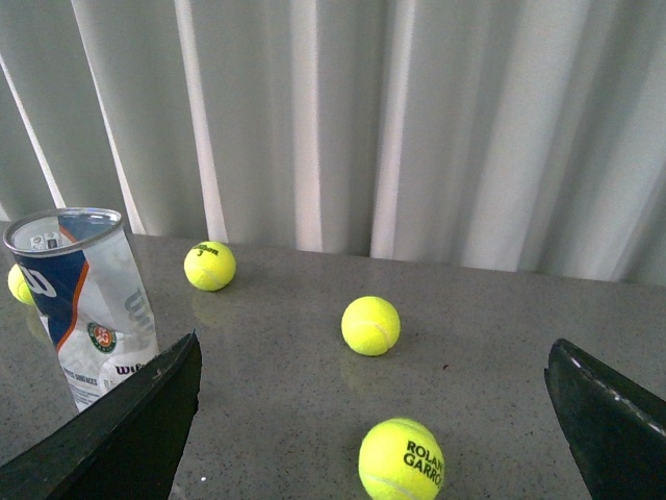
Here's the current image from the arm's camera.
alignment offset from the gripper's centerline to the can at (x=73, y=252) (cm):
left: 16.3, then down: 5.1
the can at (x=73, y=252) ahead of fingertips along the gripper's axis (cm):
13.6
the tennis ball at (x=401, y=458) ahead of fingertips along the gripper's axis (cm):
11.0
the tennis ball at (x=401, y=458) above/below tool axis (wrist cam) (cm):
down: 20.9
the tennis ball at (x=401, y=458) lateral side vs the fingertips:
right
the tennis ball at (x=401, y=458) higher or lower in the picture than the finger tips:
lower
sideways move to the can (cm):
left: 16.3
